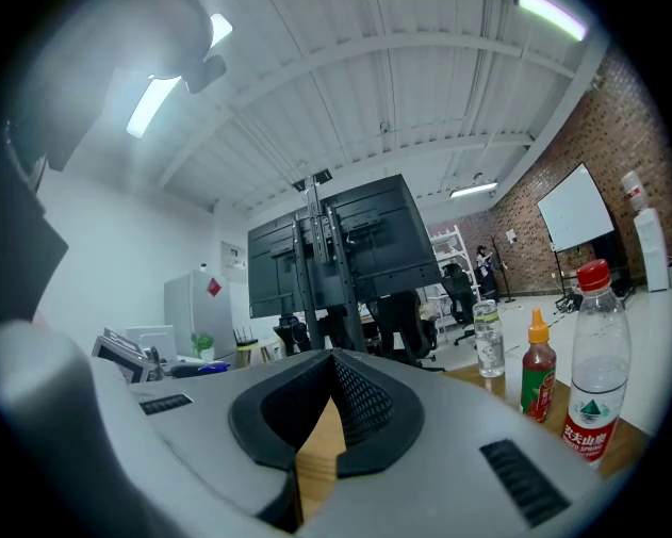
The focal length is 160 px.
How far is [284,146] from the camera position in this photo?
179.4 centimetres

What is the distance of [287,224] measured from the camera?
112.9cm

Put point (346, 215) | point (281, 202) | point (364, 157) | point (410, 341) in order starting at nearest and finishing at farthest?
point (346, 215)
point (410, 341)
point (364, 157)
point (281, 202)

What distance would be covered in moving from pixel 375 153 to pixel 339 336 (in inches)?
107.53

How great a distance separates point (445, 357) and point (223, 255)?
3.54 metres

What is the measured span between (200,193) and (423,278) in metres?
3.20

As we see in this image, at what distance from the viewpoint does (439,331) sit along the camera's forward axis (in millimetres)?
2893

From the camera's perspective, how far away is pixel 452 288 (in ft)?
6.86

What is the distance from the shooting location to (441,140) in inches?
76.24

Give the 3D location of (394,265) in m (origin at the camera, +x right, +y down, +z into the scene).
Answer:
(0.308, -0.017, 0.826)

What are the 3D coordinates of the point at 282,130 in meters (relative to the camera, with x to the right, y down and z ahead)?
(-0.641, -1.686, 1.563)

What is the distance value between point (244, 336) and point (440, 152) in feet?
13.65

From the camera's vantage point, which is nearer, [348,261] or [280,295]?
[348,261]

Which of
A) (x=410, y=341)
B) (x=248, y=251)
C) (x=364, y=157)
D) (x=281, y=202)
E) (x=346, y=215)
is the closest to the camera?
(x=346, y=215)

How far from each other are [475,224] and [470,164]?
2081mm

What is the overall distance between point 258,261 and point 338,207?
0.71 meters

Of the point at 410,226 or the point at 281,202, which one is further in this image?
the point at 281,202

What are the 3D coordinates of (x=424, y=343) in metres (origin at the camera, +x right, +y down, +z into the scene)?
(0.843, 0.708, 1.355)

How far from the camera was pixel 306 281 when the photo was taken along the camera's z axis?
0.83 m

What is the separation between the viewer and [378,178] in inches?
109.04

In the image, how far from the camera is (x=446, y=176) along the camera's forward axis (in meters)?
2.88

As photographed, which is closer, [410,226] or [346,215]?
[410,226]

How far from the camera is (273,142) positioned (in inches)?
66.27
